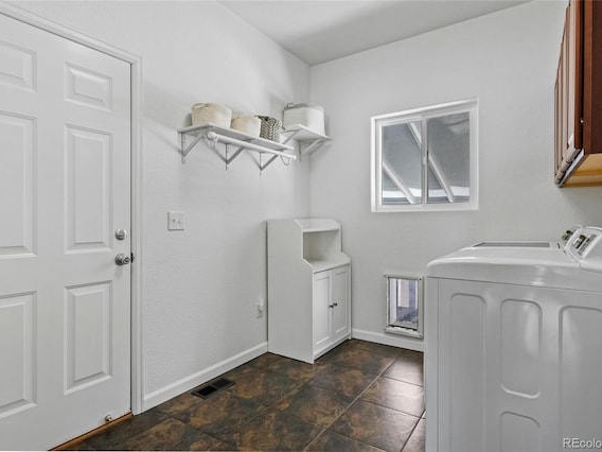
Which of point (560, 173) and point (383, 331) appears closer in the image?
point (560, 173)

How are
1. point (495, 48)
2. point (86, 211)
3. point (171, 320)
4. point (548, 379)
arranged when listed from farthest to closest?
1. point (495, 48)
2. point (171, 320)
3. point (86, 211)
4. point (548, 379)

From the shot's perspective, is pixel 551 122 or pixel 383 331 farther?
pixel 383 331

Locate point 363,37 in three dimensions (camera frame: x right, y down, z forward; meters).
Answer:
(0.51, -1.56, 3.01)

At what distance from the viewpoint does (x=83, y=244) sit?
1.78 m

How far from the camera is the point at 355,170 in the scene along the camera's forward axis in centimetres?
329

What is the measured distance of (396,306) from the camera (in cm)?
315

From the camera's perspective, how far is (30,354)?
1.59 m

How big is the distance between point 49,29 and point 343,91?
2.34 meters

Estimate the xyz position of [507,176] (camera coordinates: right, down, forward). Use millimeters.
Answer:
(1489, -357, 2652)

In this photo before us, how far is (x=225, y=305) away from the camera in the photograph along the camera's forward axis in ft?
8.46

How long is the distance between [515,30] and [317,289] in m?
2.34

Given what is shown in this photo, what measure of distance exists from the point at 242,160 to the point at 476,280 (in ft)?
6.06

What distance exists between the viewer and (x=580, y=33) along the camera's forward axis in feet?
3.99

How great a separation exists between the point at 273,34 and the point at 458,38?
57.1 inches

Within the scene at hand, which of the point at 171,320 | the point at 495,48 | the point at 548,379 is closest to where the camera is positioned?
the point at 548,379

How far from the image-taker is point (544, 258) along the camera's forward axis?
4.74 ft

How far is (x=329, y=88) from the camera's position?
344 centimetres

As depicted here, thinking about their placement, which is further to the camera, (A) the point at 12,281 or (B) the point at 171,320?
(B) the point at 171,320

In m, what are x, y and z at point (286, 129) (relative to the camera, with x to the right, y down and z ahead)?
(-0.12, -0.78, 2.94)

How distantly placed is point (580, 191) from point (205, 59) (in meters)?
2.64

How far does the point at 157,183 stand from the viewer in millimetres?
2099

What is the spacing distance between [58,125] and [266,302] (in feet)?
6.29
